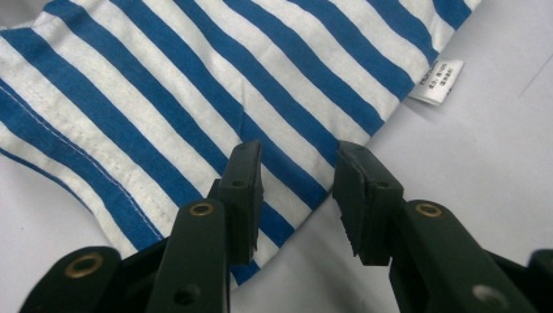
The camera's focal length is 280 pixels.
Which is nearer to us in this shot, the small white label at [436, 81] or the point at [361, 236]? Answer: the point at [361, 236]
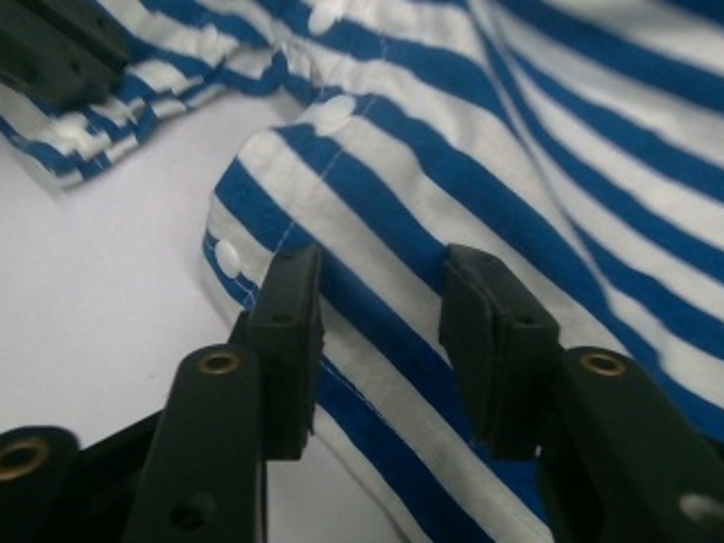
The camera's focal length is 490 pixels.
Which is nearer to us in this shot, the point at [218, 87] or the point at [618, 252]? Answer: the point at [618, 252]
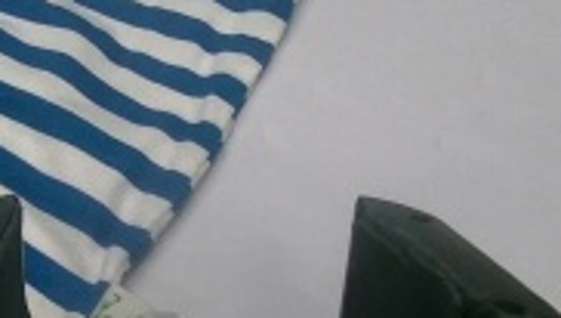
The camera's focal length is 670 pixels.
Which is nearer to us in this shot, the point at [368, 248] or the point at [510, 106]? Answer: the point at [368, 248]
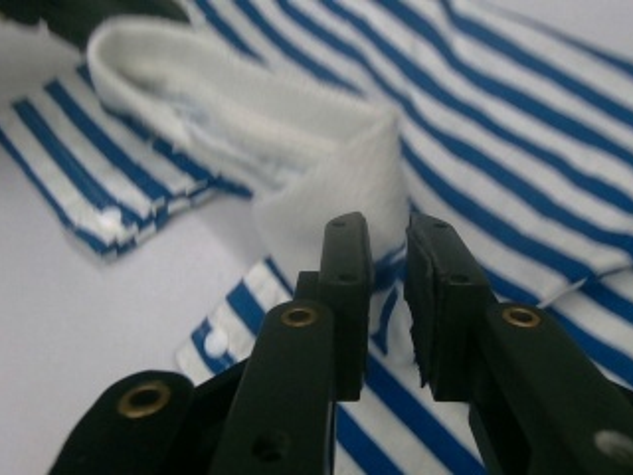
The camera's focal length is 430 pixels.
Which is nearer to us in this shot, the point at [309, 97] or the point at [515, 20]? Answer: the point at [309, 97]
